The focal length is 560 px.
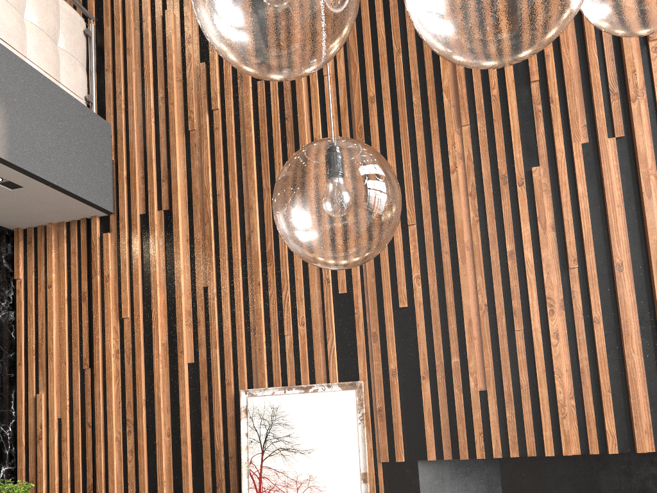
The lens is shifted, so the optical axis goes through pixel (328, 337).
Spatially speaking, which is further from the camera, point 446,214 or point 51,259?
point 51,259

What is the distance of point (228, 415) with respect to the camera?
3.30 meters

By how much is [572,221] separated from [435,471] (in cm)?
151

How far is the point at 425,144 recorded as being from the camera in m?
3.17

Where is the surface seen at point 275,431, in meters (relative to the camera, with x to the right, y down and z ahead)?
(-0.30, 0.53, 3.18)

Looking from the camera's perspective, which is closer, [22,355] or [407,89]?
[407,89]

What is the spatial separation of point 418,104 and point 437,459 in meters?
2.01

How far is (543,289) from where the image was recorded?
2950mm

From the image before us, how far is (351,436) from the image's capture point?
307 cm

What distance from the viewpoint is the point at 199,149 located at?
138 inches

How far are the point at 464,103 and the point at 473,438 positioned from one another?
6.01 ft

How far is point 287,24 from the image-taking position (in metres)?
0.71

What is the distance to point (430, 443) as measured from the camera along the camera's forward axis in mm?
3003

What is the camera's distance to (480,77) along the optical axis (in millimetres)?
3115

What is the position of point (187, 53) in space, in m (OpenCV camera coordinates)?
(-0.90, -1.81, 3.58)

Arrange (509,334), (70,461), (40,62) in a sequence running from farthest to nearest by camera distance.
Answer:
(70,461) > (40,62) > (509,334)

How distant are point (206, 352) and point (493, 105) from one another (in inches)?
84.7

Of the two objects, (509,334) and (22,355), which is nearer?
(509,334)

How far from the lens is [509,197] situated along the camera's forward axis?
3.01 metres

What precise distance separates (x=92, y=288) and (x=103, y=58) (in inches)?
61.7

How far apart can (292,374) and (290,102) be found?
5.37ft

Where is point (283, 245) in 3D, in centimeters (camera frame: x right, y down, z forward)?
(-26, -54, 331)

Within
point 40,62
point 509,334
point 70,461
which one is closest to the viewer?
point 509,334
